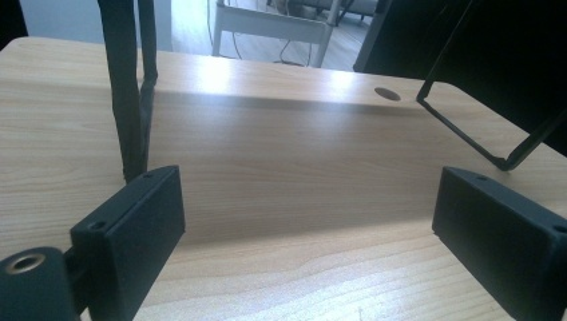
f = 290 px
Query: Answer this for the image: the table @ (281,166) closer to the camera than pixel (256,220)? Write 1 for yes and 0 for no.
Result: 0
Query: In this picture, how far from the camera is pixel (507,113)?
Result: 85.1 centimetres
Query: How far into the scene is pixel (364,24), counting from the camera?
Result: 399.0 centimetres
Query: What distance is there between the table @ (281,166) and pixel (244,90)?
Result: 14.3 centimetres
Query: Distance of pixel (265,249) from the lens?
Result: 18.2 centimetres
Query: In terms of distance from the camera, by what margin does pixel (22,20) exceed pixel (244,90)?
Result: 64.0 centimetres
Query: quick q: pixel (353,216) under 11 centimetres from the cam? Write 1 for yes and 0 for no.
Result: 0
